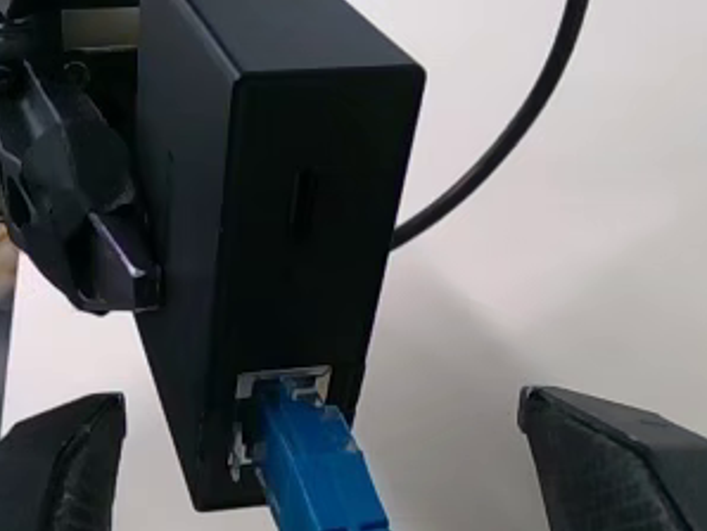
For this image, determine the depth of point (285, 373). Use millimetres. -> 107
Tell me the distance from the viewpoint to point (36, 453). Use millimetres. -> 89
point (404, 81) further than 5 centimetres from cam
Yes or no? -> Yes
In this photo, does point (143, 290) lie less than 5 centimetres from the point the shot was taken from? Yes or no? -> No
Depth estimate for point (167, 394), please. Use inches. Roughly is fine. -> 5
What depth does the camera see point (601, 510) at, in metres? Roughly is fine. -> 0.09
